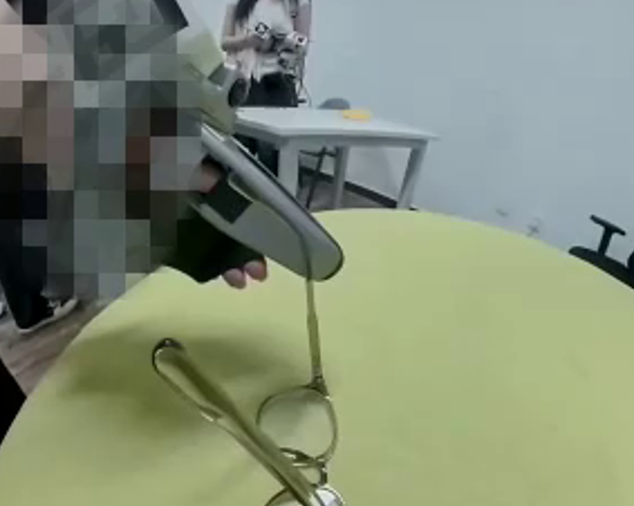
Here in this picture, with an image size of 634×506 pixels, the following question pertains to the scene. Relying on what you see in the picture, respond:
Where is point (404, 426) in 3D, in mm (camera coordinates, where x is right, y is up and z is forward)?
(61, -117, 205)

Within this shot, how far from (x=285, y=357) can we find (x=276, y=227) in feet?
0.415

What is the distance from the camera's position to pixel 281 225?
0.174m

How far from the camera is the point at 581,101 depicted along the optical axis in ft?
5.941

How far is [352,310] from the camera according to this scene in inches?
12.87

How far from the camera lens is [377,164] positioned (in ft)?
10.207

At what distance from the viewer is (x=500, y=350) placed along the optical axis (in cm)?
29.5

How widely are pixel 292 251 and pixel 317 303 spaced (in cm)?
15.7

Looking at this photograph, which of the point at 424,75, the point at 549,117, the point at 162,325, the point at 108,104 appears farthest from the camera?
the point at 424,75

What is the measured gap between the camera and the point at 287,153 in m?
1.212

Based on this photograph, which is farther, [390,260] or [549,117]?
[549,117]

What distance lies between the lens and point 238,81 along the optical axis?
0.655 feet

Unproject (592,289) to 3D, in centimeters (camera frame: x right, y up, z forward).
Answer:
(46.4, -3.1, 47.8)

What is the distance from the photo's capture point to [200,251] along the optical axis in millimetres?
207

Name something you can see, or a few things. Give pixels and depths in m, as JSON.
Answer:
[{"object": "lenses", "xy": [294, 426], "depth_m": 0.199}, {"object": "table", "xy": [523, 363], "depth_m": 0.281}]

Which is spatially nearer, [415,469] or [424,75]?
[415,469]

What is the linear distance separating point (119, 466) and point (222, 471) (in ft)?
0.216

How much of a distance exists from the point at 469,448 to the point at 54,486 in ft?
0.903
